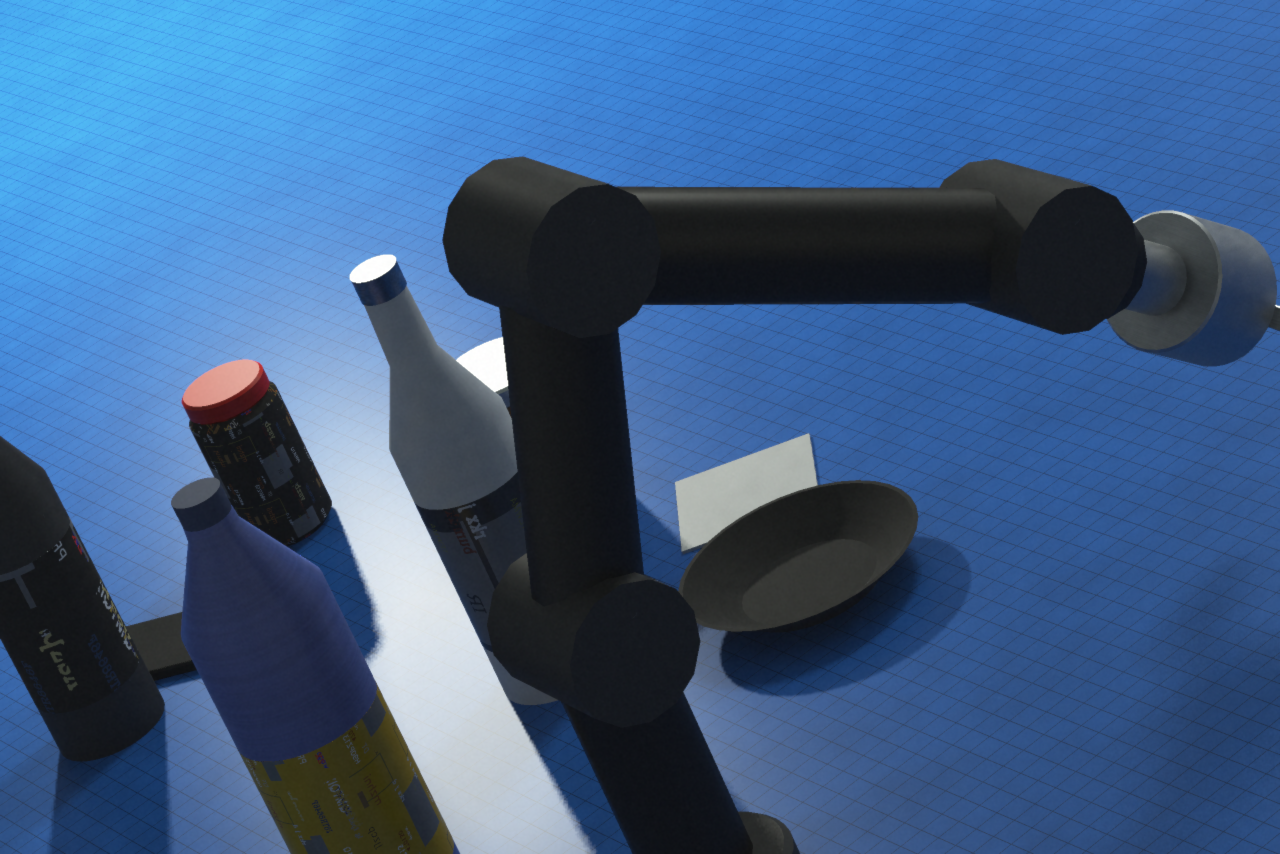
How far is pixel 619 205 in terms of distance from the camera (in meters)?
2.454

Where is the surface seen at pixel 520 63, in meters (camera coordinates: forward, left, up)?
(3.822, 0.097, 0.296)

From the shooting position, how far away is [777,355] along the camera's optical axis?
3205 millimetres

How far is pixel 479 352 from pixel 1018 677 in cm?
54.1

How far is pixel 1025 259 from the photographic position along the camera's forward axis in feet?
8.256

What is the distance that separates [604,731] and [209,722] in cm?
57.9

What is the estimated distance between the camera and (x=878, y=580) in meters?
2.868

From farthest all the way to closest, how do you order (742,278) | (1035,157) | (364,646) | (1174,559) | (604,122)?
1. (604,122)
2. (1035,157)
3. (364,646)
4. (1174,559)
5. (742,278)

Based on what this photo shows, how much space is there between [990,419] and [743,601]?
215mm

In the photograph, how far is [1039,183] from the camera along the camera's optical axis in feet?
8.327

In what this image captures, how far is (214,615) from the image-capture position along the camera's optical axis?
2626 millimetres

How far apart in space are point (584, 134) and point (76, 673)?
78.3 cm

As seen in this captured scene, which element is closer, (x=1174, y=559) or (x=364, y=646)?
(x=1174, y=559)

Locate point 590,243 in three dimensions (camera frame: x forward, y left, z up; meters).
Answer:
(2.449, 0.026, 0.096)

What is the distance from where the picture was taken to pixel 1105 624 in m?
2.752

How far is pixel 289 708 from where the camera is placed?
264.1 cm

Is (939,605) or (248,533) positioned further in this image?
(939,605)
